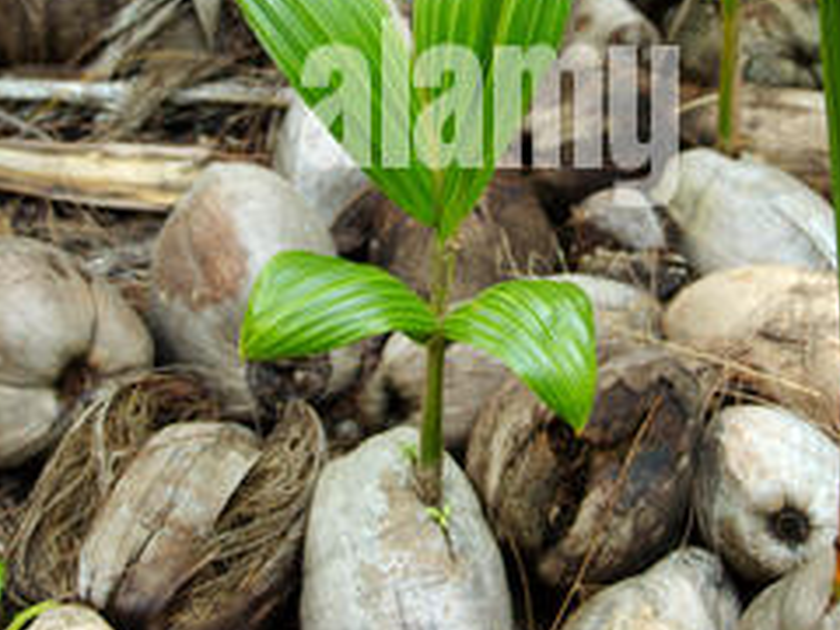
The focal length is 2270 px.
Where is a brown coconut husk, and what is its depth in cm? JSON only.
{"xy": [229, 547], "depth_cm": 144.4}
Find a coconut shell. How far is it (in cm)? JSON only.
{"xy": [407, 614], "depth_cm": 138.2}
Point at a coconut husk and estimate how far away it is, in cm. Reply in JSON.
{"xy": [246, 551], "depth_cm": 144.6}
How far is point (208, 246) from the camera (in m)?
1.607
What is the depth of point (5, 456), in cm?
154.5
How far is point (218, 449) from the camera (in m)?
1.492
